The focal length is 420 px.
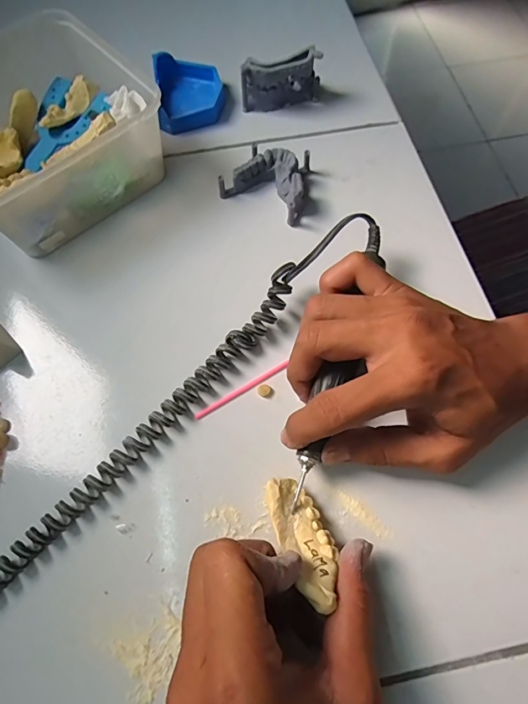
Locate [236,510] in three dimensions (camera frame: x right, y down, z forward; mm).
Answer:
(-17, 97, 258)

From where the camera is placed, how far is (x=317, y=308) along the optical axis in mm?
250

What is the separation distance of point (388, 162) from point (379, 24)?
172.7cm

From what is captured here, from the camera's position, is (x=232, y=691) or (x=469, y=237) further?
(x=469, y=237)

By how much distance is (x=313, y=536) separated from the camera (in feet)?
0.760

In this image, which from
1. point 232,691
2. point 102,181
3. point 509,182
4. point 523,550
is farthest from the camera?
point 509,182

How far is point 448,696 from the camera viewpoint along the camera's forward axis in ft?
0.718

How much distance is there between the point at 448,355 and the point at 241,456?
140 millimetres

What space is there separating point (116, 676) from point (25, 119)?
41.1 centimetres

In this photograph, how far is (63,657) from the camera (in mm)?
228

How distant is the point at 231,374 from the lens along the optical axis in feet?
0.961

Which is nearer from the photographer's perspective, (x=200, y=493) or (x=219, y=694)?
(x=219, y=694)

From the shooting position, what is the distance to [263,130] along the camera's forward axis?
1.270ft

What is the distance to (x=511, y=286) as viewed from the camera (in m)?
1.188

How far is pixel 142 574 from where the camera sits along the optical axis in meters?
0.244

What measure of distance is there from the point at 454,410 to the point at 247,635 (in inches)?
5.60

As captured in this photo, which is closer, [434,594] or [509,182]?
[434,594]

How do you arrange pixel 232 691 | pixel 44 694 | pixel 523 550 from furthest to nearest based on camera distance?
pixel 523 550
pixel 44 694
pixel 232 691

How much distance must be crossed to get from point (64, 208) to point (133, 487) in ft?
0.688

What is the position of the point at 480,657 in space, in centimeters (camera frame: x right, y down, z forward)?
(11.6, 16.4, 22.5)

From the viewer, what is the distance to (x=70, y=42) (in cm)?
35.4

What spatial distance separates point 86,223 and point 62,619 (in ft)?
0.902

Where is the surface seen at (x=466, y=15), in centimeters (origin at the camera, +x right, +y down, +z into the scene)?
(73.4, -121.6, 151.9)
